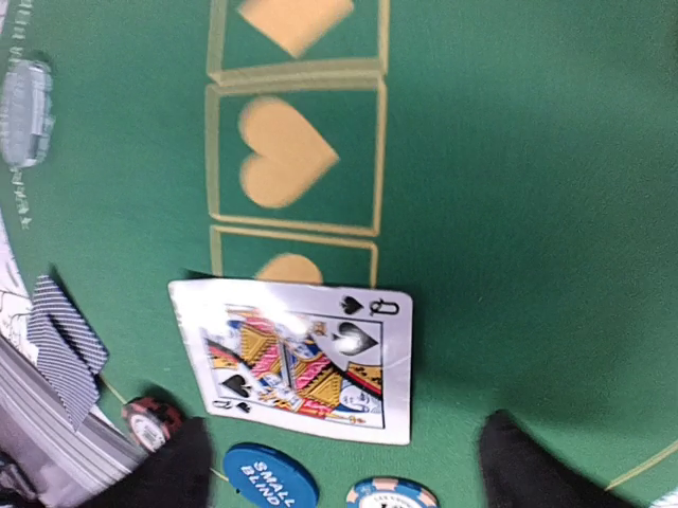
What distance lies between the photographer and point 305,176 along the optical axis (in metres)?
0.101

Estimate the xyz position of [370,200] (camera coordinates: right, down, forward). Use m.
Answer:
(0.008, -0.014, 0.097)

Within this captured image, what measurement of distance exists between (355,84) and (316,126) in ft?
0.053

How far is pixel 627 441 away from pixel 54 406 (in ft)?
1.288

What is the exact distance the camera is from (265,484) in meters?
0.141

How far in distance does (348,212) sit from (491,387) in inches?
2.72

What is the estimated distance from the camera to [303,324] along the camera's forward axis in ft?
0.369

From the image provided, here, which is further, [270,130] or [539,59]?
[270,130]

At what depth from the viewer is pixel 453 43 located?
0.259ft

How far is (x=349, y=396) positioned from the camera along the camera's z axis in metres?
0.115

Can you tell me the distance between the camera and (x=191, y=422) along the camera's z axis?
0.085 meters

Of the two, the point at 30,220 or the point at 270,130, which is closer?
the point at 270,130

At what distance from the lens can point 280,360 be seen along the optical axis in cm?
11.9

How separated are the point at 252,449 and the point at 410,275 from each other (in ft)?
0.342

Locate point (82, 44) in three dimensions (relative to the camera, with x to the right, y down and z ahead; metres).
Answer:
(-0.117, -0.094, 0.116)

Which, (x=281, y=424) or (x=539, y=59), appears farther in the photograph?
(x=281, y=424)

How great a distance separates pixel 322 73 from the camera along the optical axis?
0.299 feet

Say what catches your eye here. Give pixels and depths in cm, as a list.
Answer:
- blue small-blind button [270,478]: 13.8 cm
